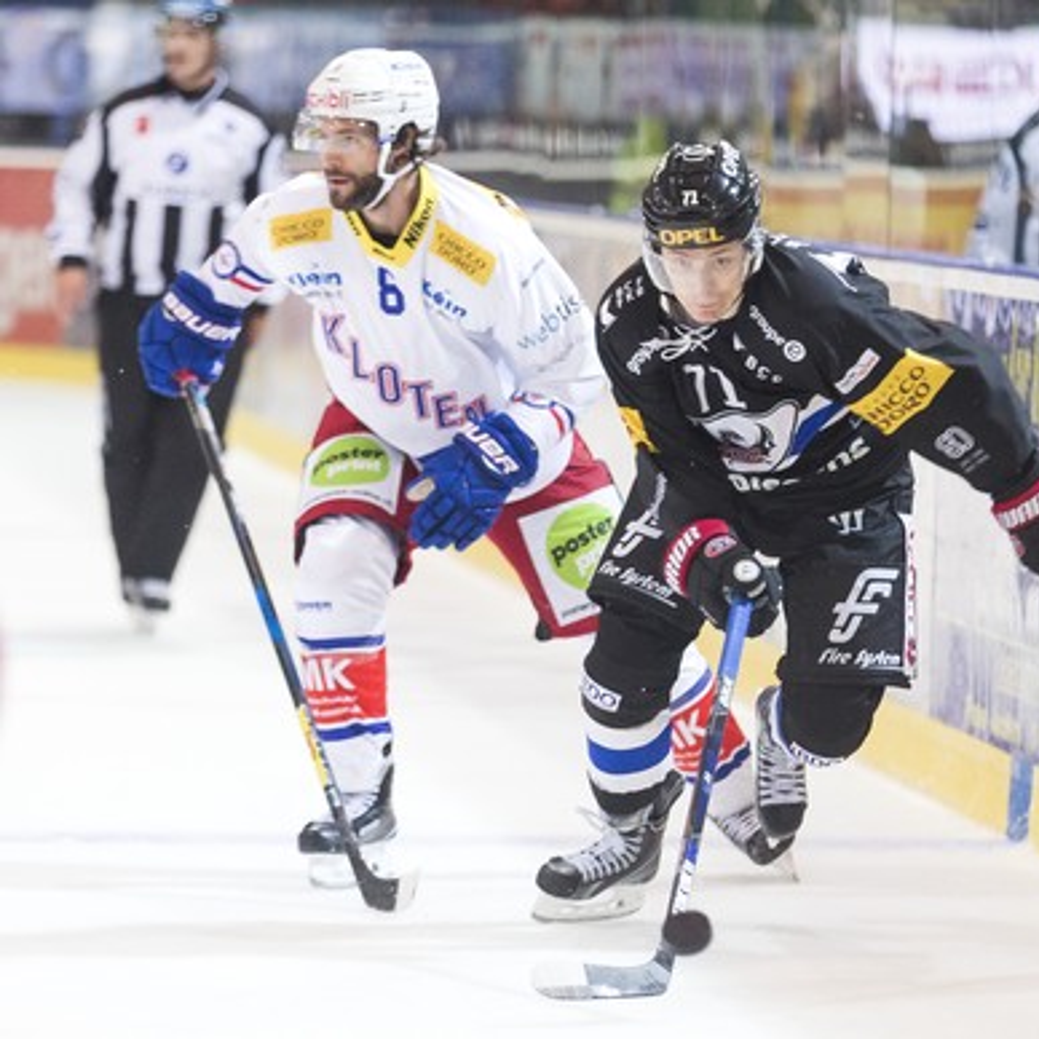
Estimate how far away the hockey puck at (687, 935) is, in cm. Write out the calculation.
Edge pixels: (661, 932), (712, 932)
True size ≈ 7.2 cm
Size in the image = 712 - 661 = 51 px
Focal length ≈ 6880 px
Depth = focal length * true size / size in the image = 6880 * 7.2 / 51 = 971.3 cm
